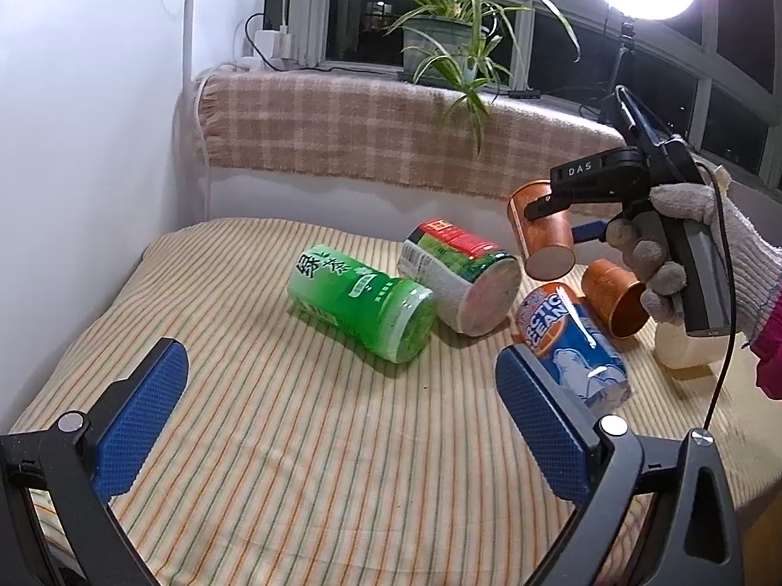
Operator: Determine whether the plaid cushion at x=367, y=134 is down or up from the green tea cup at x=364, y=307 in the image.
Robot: up
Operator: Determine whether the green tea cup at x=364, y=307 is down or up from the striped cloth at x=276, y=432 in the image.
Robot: up
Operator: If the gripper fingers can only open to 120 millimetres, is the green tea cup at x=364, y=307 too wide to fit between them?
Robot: no
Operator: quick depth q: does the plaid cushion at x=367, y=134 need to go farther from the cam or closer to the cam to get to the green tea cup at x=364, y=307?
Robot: closer
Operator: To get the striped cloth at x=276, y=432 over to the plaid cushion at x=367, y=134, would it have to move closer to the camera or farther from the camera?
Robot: farther
